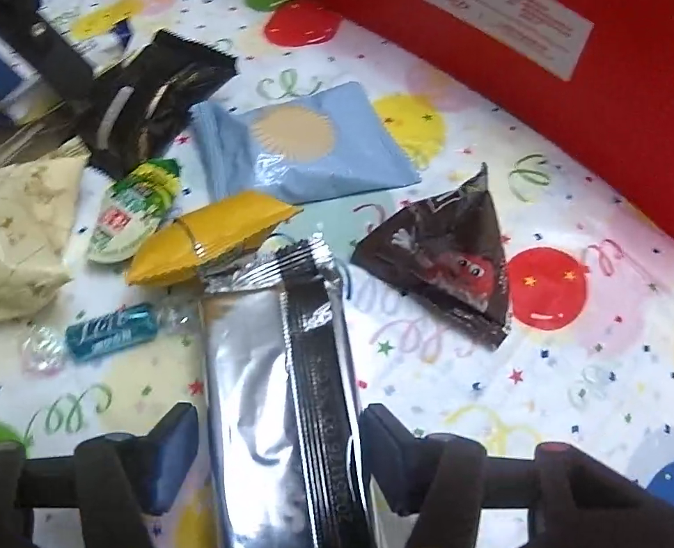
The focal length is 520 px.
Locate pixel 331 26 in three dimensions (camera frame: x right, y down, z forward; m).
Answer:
(-0.001, -0.140, 0.271)

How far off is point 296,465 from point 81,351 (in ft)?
0.305

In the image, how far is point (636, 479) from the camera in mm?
163

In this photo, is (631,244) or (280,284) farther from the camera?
(631,244)

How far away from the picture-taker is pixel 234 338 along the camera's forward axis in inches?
5.54

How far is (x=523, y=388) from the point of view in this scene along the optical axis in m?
0.179

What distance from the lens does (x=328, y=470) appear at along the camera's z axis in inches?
4.94

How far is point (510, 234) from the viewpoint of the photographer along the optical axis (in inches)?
8.31

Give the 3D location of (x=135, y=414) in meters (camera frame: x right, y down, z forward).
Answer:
(-0.068, 0.048, 0.162)

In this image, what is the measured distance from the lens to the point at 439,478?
8.1 centimetres

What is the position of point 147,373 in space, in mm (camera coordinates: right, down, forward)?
(-66, 35, 170)

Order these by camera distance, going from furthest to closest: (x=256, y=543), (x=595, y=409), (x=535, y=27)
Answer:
1. (x=535, y=27)
2. (x=595, y=409)
3. (x=256, y=543)

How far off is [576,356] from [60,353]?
0.196 metres

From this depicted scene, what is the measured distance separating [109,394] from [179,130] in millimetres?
123

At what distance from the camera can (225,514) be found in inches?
4.70

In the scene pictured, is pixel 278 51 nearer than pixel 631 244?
No

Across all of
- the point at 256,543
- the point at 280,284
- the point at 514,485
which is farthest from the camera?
the point at 280,284

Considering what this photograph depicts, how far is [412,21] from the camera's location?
24.6cm

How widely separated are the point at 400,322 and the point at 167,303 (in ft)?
0.282

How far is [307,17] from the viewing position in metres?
0.274

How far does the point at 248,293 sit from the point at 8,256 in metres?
0.081

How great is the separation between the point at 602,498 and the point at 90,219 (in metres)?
0.204

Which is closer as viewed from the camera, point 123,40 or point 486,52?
point 486,52
